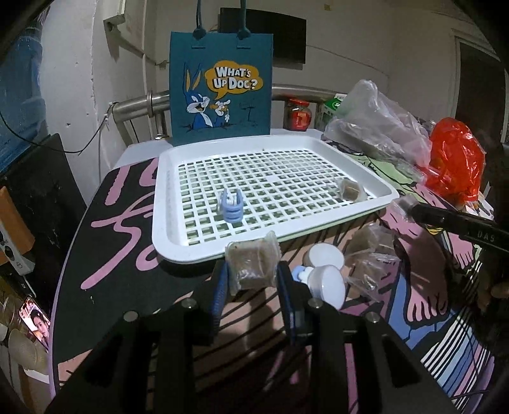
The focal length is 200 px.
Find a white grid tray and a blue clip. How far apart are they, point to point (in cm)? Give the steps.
White grid tray: at (285, 175), depth: about 29.1 cm
Blue clip: at (232, 213), depth: about 19.7 cm
Gap across the image: about 9.1 cm
Depth gap = 29.1 - 19.7 = 9.4 cm
Total distance = sqrt(gap across the image^2 + depth gap^2) = sqrt(9.1^2 + 9.4^2) = 13.1 cm
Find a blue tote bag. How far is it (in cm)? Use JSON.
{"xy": [219, 74], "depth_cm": 37.8}
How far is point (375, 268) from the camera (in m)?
0.148
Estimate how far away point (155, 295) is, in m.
0.145
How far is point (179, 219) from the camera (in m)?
0.205
